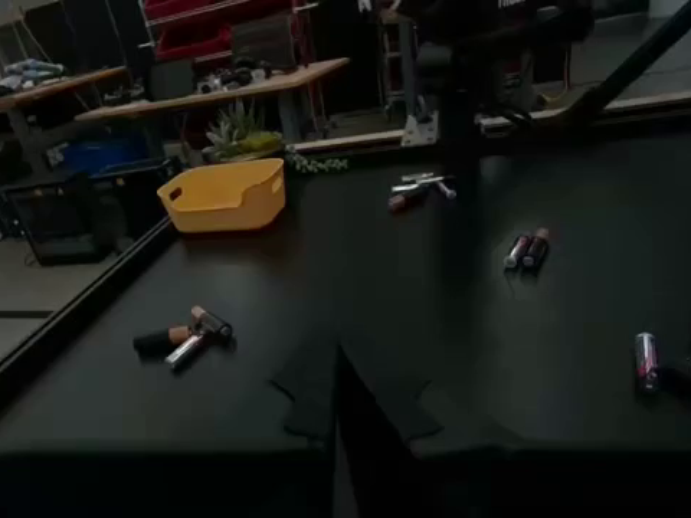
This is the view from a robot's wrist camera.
Q: Which way is the yellow tray located at (246, 206) from the gripper, left or right?
A: left
Q: In the tool frame, what's the up-or-down component of the offset to the battery located at (647, 354) from the tool axis?
A: 0.084 metres down
Q: Find the left/right offset of the battery located at (647, 354) relative to the tips of the gripper.
A: 0.195 metres right
Q: If we only count the gripper's forward direction, how far is the yellow tray located at (246, 206) from the fingertips?
A: 0.430 metres
Q: Measured only along the gripper's pointing direction, how far away from the fingertips is the battery located at (647, 354)?
A: 0.134 metres
